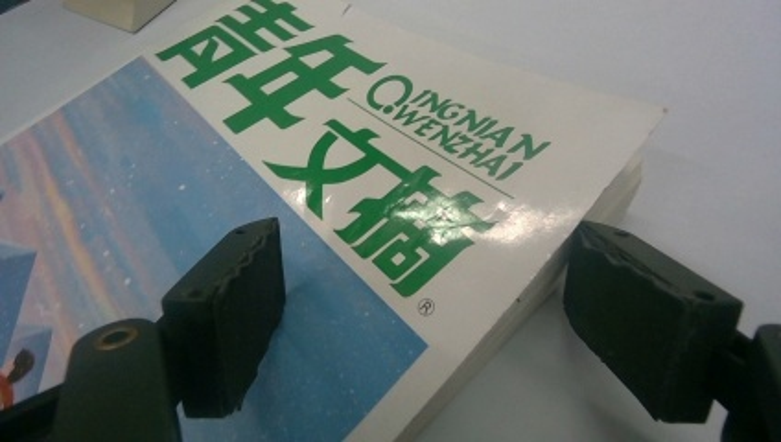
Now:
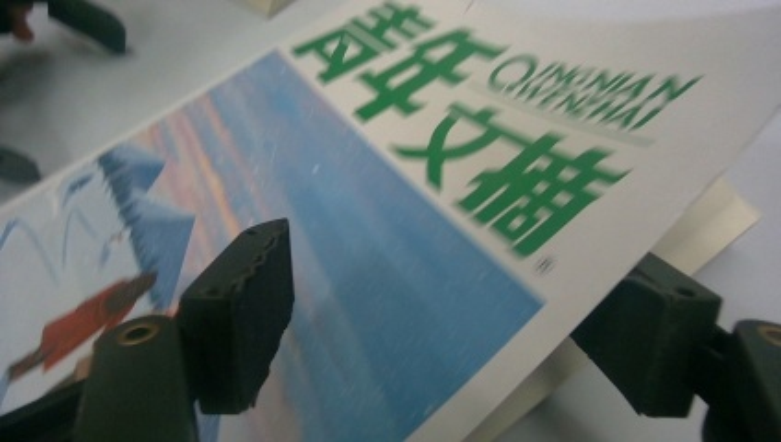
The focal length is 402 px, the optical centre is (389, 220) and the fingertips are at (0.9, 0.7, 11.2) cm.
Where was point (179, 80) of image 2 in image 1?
[30, 105]
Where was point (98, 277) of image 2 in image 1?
out of view
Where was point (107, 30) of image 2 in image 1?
out of view
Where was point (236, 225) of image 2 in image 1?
[88, 258]
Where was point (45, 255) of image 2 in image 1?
out of view
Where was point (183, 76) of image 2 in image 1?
[35, 101]
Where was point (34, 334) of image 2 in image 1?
out of view
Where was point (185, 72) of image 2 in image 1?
[37, 96]
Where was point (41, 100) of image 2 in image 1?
out of view
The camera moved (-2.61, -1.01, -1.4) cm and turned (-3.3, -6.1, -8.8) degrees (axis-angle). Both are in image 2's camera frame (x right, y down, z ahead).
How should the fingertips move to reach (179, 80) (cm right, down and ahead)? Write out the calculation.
In image 1: (30, 105)
Lens distortion: small
Without the rotation = (30, 105) rotated by (3.3, 6.1, 8.8) degrees = (115, 42)
Shift in x = 115 - 179 = -64 px
Pixels from centre = 115 - 389 = -274 px
Depth = (focal length × move right - pixels from centre × move ahead) / shift = (402 × (-2.61) - (-274) × (-1.4)) / (-64) = (-1049.22 - 383.6) / (-64) = -1432.82 / (-64) = 22.4 cm
Right of the camera ≈ -11.9 cm
Down from the camera ≈ -7.9 cm
Offset = (right, down, depth) - fingertips = (-11.9, -7.9, 22.4) - (0.9, 0.7, 11.2) = (-12.8, -8.6, 11.2) cm
Would the fingertips close on that exact spot? no
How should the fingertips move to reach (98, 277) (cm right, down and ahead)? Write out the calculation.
In image 1: out of view, so can't triangulate
Estimated depth ≈ 16.2 cm
Right of the camera ≈ -11.9 cm
Down from the camera ≈ 2.3 cm
Offset = (right, down, depth) - fingertips = (-11.9, 2.3, 16.2) - (0.9, 0.7, 11.2) = (-12.8, 1.6, 5.0) cm
Would the fingertips close on that exact spot? no
